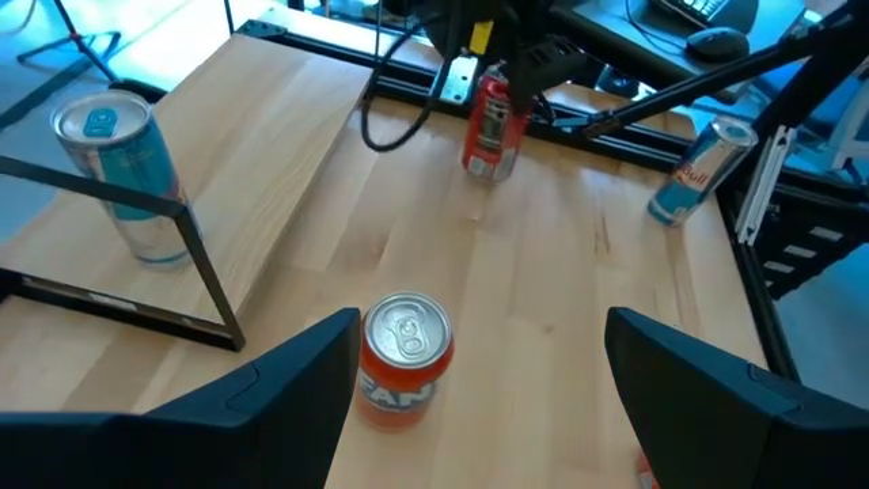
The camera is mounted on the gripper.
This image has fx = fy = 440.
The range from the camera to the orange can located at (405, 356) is 267 mm.
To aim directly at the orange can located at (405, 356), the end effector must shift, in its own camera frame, down.
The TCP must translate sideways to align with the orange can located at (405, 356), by 31 mm left.
